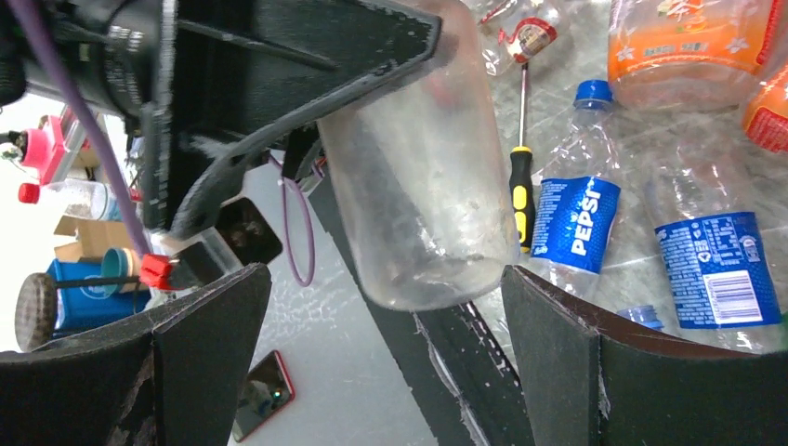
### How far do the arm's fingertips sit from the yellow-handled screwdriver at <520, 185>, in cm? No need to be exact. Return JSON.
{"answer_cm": 27}

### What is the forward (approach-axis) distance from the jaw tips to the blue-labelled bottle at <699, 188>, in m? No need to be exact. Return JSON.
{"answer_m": 0.13}

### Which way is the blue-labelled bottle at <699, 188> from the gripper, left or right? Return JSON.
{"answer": "right"}

